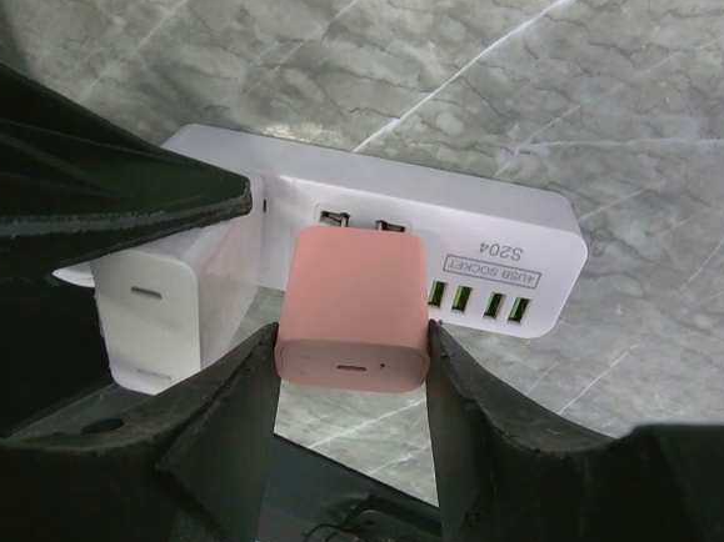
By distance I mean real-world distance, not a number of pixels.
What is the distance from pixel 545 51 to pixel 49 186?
151 mm

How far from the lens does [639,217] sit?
0.618 ft

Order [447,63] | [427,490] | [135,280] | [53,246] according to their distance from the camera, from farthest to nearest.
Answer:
[427,490] > [447,63] > [135,280] > [53,246]

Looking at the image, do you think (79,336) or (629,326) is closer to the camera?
(79,336)

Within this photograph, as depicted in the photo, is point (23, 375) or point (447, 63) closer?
point (23, 375)

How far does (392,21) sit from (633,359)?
18.2 centimetres

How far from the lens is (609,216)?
0.622ft

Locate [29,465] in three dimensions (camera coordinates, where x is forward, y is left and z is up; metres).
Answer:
(0.045, 0.030, -0.018)

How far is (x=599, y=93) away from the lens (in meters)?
0.166

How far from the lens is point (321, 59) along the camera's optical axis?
17.3 cm

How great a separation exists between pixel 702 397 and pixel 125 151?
26.8 cm

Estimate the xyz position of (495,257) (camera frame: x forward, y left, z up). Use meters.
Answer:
(0.172, -0.047, 0.005)

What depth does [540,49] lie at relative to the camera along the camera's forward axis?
0.161 meters

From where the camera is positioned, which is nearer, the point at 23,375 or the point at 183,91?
the point at 23,375

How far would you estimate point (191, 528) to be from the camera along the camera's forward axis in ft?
0.246

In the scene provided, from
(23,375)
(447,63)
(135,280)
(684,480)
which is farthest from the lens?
(447,63)

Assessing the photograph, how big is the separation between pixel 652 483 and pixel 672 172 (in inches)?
7.11

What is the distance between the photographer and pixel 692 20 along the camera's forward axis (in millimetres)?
151

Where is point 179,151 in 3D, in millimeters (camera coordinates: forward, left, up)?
(173, 64, 42)

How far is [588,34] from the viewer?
0.515 ft

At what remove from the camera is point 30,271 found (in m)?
0.103

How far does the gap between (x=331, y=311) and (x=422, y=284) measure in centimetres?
2.8

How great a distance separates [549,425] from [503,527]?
1.9 cm
